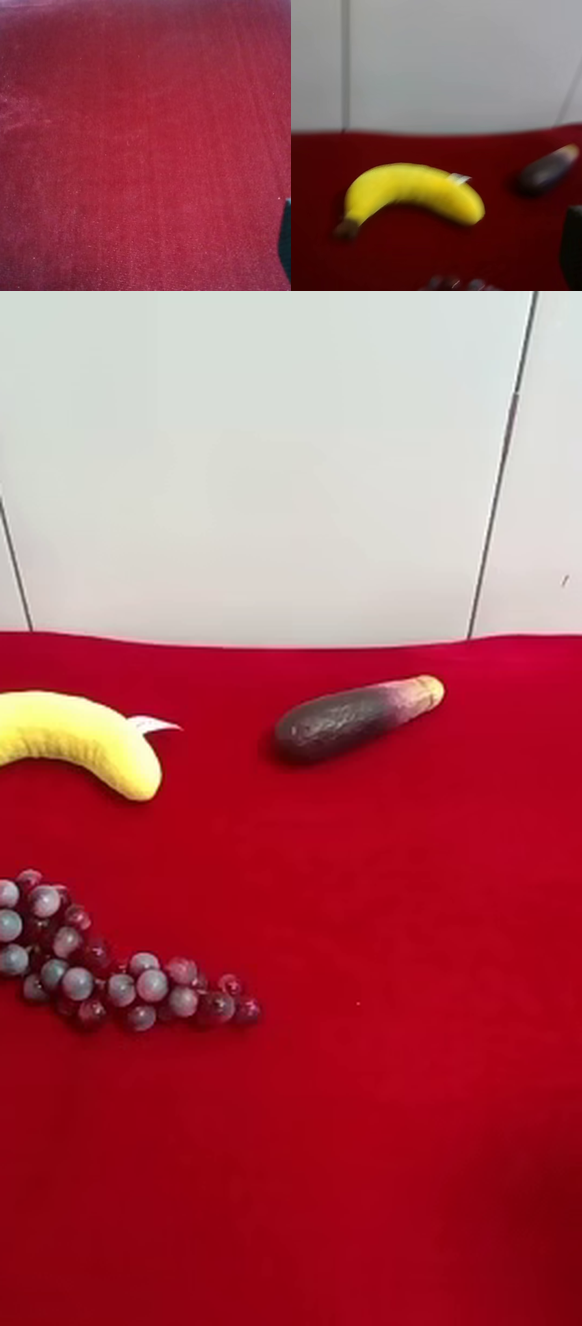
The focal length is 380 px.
How much does the wrist need to advance for the fingertips to be even with the banana near column 410, row 192? Give it in millimetres. 316
Is the gripper more to the left than the banana near column 410, row 192 is? Yep.
